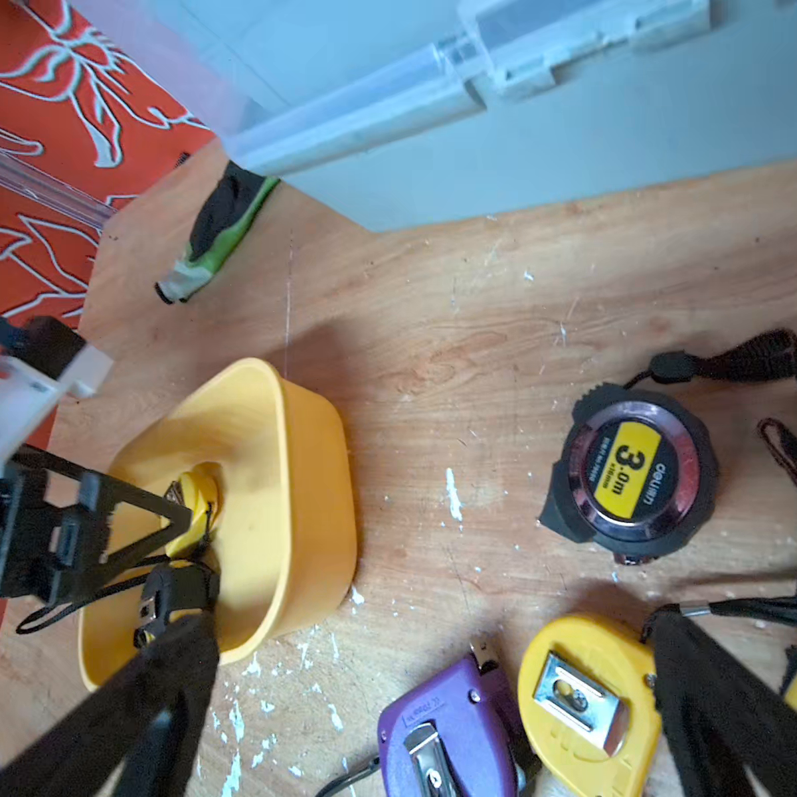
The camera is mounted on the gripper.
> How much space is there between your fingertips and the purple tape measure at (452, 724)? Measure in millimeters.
132 mm.
